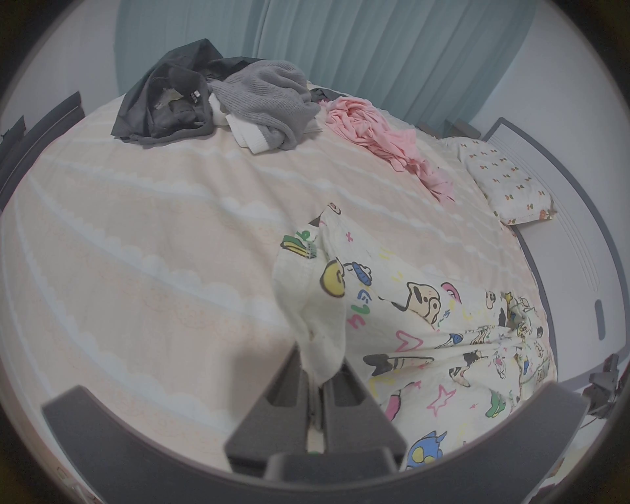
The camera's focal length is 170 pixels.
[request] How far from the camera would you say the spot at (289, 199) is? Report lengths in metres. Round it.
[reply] 0.16 m
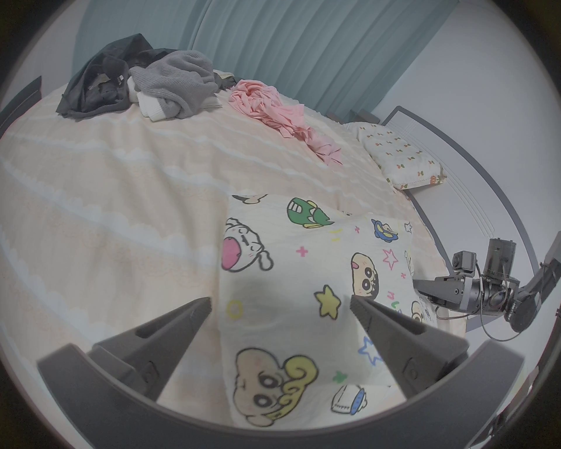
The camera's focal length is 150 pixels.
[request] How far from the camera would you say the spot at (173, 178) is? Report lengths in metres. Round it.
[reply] 0.12 m
